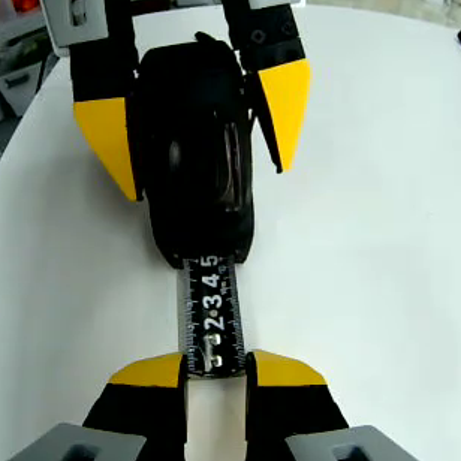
What's the minimum gripper opening that fits around the tape measure seen at <211, 339>, in mm? -> The true width of the tape measure seen at <211, 339> is 24mm.
